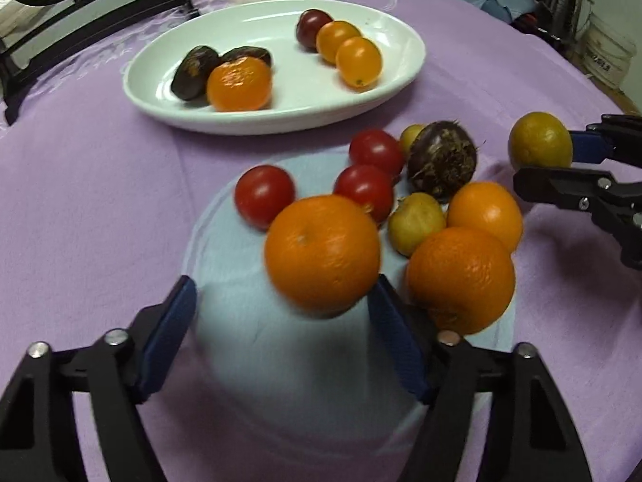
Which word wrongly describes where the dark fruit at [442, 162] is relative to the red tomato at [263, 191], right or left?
Left.
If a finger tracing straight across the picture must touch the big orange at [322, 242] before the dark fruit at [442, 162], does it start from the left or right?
Left.
